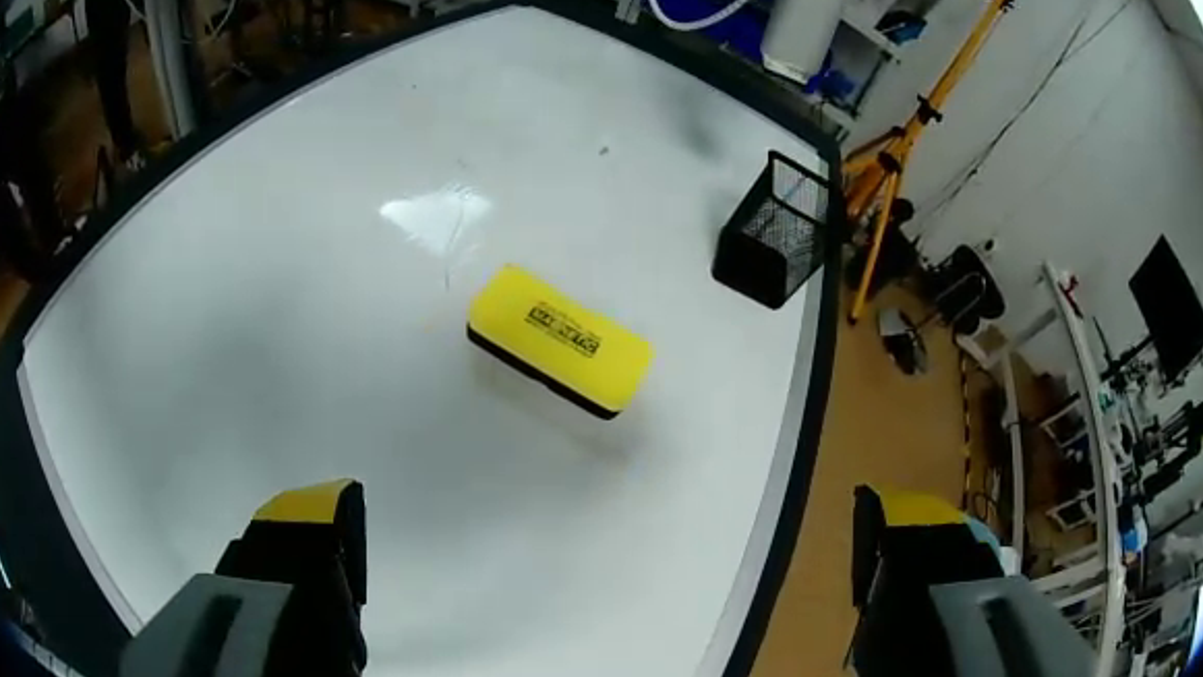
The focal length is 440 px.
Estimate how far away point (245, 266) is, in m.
0.233
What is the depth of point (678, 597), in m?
0.207
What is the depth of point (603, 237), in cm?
35.1
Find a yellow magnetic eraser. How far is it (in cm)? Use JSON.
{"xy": [526, 324], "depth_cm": 25.3}
